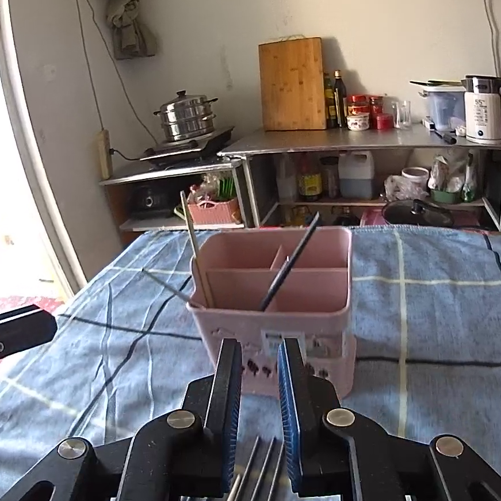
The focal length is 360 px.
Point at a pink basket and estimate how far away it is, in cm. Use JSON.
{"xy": [321, 278], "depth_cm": 31.4}
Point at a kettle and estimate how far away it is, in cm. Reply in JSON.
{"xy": [487, 125], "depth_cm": 94.5}
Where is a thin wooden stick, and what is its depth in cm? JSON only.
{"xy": [202, 276], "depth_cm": 34.4}
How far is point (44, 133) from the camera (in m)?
1.237
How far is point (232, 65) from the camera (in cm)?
156.8
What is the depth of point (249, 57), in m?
1.522
